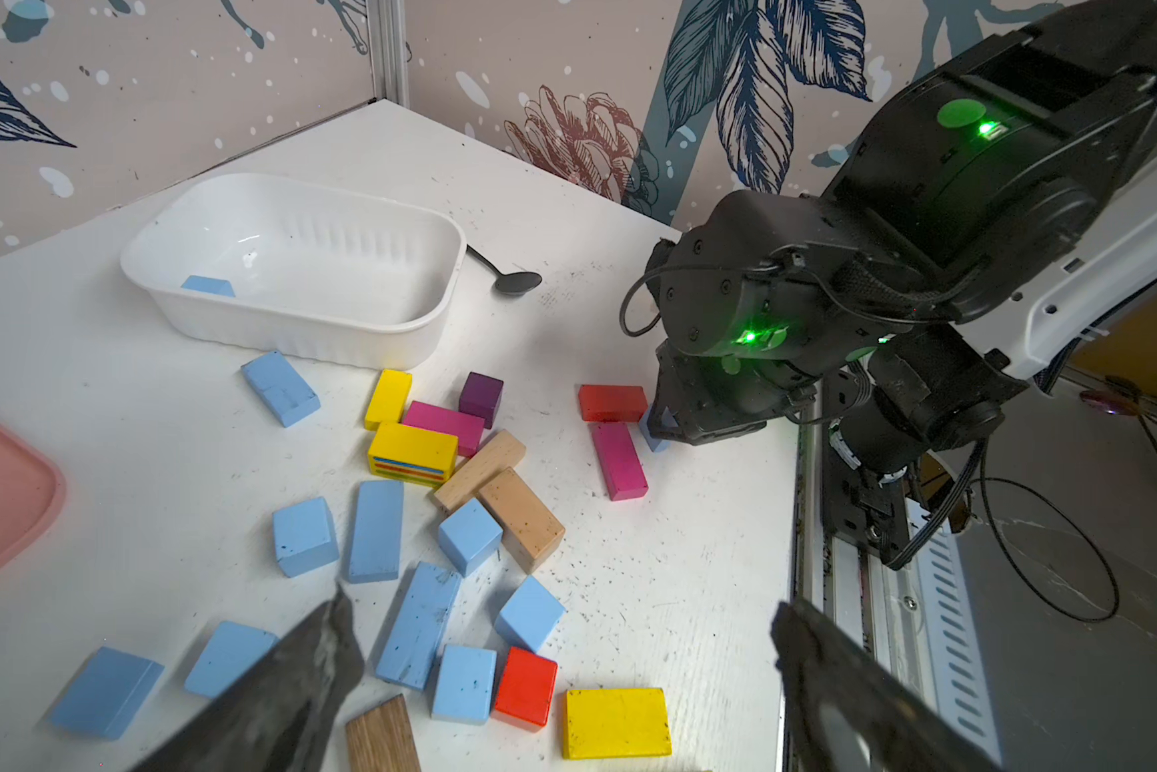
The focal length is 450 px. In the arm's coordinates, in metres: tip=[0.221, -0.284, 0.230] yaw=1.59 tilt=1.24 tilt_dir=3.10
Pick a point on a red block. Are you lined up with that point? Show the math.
Red block: pixel (526, 690)
Going straight down, the gripper lands at: (491, 747)
Offset right in the picture ≈ 0.015 m
Offset up in the picture ≈ 0.021 m
Picture right, in the arm's axes = (cos(yaw), sin(yaw)) = (cos(1.59), sin(1.59)) = (-0.019, 1.000)
Picture up, in the arm's axes = (-sin(yaw), cos(yaw)) = (-1.000, -0.019)
Move = offset right × picture right + offset up × picture up = 0.015 × (-0.019, 1.000) + 0.021 × (-1.000, -0.019) = (-0.021, 0.015) m
Goal = tip + move = (0.221, -0.284) + (-0.021, 0.015) = (0.200, -0.269) m
Length of the move = √((-0.021)² + 0.015²) = 0.026 m
Lined up (within 0.02 m)? 0.026 ≥ 0.02, so no
